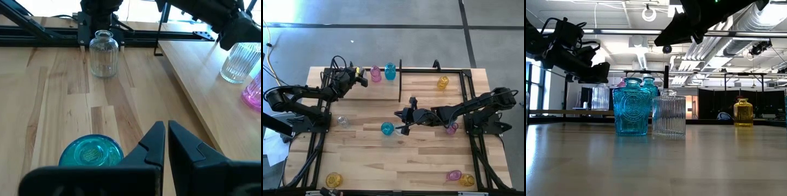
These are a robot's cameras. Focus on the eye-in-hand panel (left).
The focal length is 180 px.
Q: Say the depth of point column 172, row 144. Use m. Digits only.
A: 0.082
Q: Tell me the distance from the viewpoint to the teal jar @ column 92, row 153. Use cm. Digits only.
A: 19.4
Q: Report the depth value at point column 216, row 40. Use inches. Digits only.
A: 21.3
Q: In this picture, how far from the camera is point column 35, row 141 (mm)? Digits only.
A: 297
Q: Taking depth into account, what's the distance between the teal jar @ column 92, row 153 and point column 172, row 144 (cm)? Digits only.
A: 13.3
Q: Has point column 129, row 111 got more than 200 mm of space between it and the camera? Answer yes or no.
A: Yes
